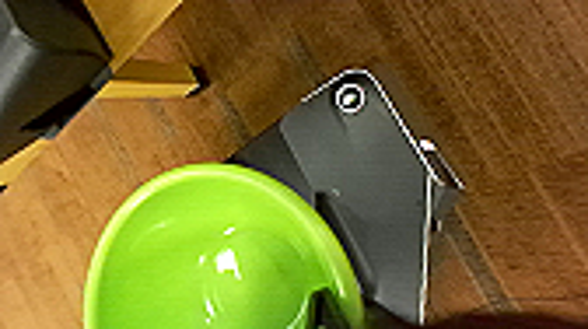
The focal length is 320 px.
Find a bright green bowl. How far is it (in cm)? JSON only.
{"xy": [218, 253], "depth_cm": 16.1}
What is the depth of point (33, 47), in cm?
20.5
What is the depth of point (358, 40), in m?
0.849
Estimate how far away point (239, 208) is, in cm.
14.8
